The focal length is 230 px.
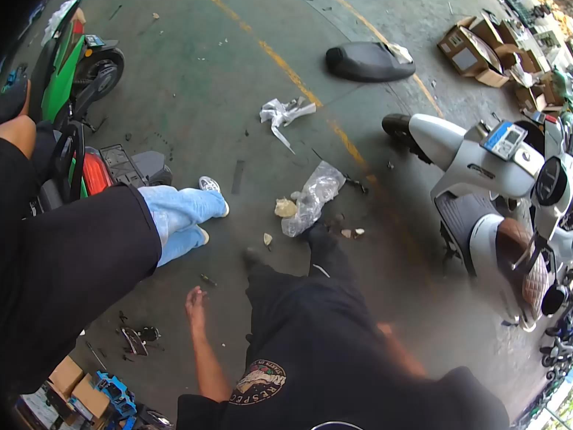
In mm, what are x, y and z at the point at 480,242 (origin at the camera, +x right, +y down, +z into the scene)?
(1097, 147, 938)

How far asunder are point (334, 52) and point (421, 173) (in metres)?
0.98

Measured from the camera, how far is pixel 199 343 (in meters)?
0.47

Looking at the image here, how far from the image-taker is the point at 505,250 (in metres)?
0.73

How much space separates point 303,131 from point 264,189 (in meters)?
0.42

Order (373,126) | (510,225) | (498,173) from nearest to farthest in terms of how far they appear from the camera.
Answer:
(498,173) < (510,225) < (373,126)

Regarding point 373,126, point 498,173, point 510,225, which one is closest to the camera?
point 498,173

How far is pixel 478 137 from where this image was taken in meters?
0.63

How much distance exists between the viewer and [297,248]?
1323mm

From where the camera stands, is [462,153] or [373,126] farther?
[373,126]

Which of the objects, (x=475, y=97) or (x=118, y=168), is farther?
(x=475, y=97)

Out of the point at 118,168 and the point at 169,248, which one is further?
the point at 169,248

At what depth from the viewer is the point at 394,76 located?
1235 mm

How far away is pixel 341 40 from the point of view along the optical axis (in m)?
1.22

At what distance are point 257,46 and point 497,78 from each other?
2026mm

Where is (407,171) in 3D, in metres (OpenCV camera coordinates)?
(0.782, -0.298, 1.320)

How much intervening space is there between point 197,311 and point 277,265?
70.1 cm

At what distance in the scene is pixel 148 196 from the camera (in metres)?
0.55

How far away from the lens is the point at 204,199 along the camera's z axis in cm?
100.3

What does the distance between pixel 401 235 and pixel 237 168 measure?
115.8 centimetres

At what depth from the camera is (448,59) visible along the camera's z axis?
125.4 cm

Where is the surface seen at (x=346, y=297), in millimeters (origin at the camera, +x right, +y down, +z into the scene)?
(136, 190, 484)

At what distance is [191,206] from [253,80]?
0.92 meters
